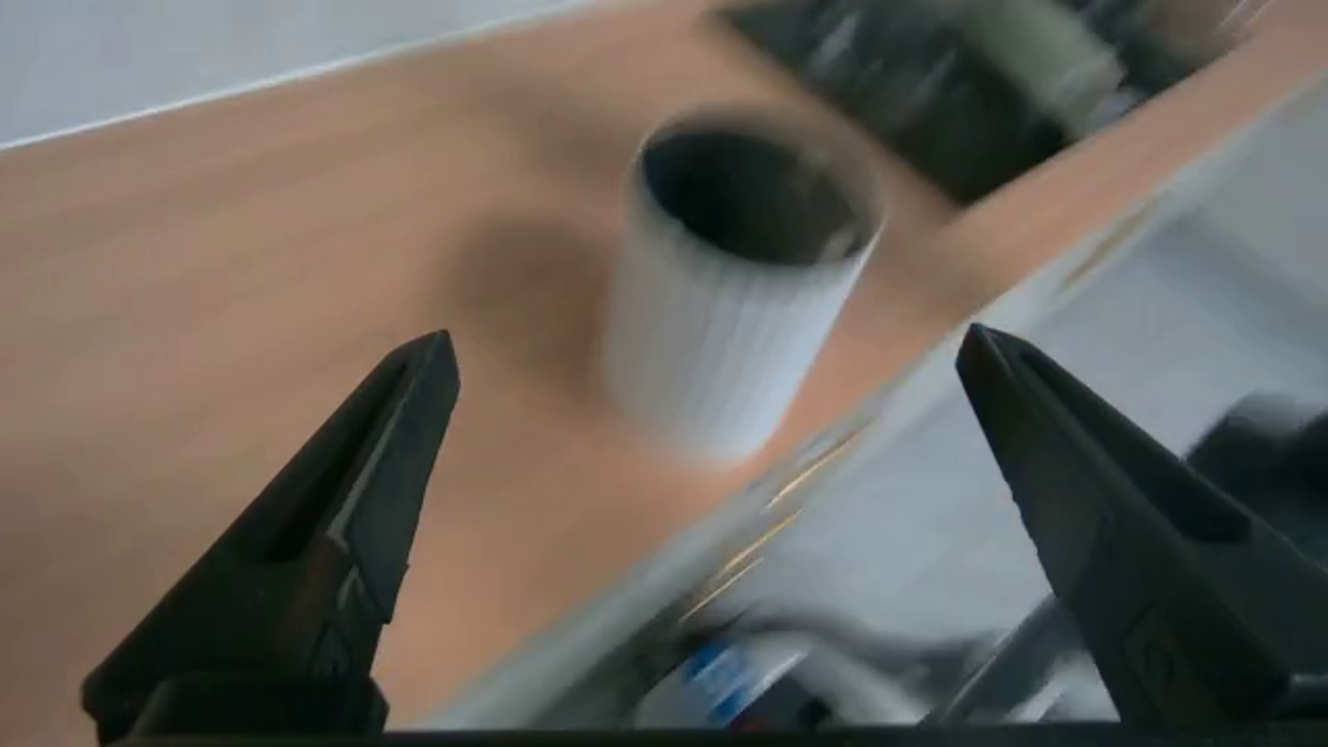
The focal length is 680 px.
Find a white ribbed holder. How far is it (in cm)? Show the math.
Position in the image: (721, 318)
Endpoints: (628, 233), (826, 333)
Span in the image = sqrt((826 - 628)^2 + (333 - 233)^2) = 222 px
Actual span: about 12.7 cm
Distance = focal length * actual span / span in the image = 680 * 12.7 / 222 = 38.9 cm
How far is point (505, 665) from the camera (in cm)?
41.0
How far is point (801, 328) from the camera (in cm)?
38.5
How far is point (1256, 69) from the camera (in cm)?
90.6
